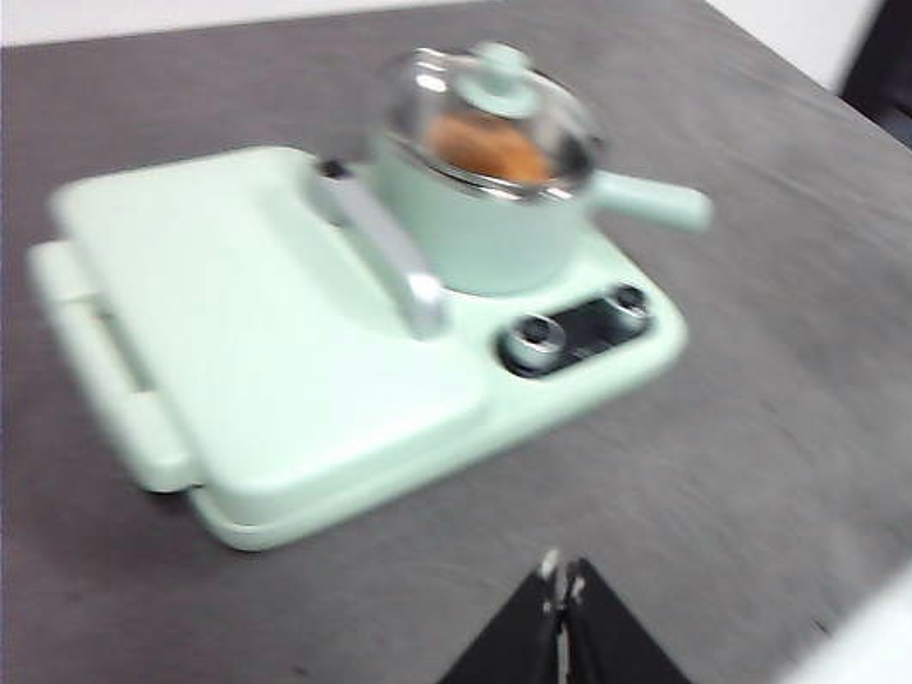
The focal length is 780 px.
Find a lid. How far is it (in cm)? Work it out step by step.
Location: (474, 114)
Opposite edges: (399, 64), (588, 176)
Span in pixels = √((588 - 399)² + (176 - 64)²) = 220 px
Real span ≈ 15.3 cm
Distance = focal length × real span / span in pixels = 780 × 15.3 / 220 = 54.2 cm
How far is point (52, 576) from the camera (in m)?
0.410
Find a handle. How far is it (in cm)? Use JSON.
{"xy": [340, 196], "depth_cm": 46.6}
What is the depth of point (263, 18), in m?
0.803
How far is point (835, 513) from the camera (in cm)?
56.7
